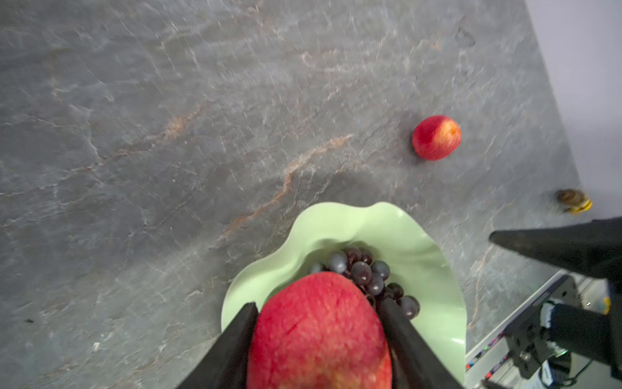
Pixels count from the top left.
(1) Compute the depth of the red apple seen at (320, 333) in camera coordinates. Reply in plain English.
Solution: That's 7.2 cm.
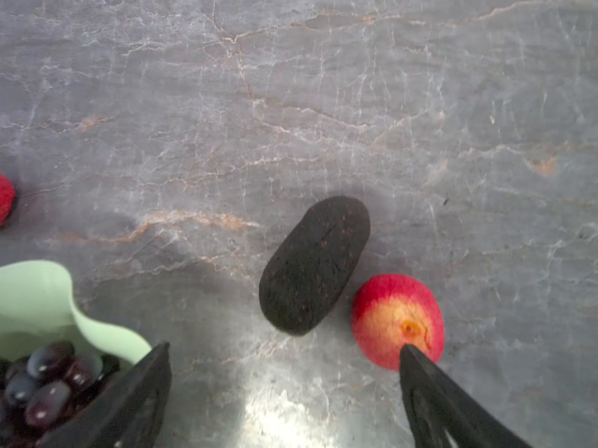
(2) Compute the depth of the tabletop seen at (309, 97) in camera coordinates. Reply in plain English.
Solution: That's 21.5 cm.
